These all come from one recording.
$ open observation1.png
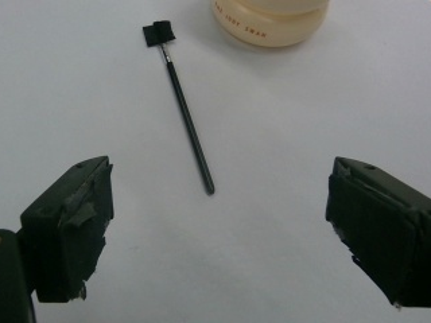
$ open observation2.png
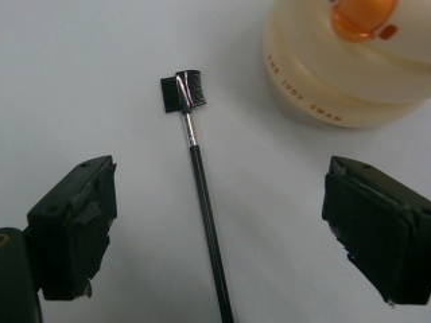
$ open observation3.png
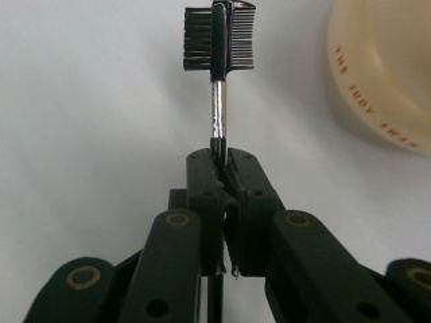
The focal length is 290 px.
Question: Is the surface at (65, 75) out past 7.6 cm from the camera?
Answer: Yep

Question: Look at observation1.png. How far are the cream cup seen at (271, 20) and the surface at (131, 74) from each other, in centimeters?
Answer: 11.8 cm

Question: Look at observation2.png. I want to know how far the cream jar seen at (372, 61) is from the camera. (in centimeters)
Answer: 11.9 cm

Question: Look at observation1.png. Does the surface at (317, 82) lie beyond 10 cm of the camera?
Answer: Yep

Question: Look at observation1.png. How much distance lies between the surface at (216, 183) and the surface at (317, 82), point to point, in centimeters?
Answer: 12.7 cm

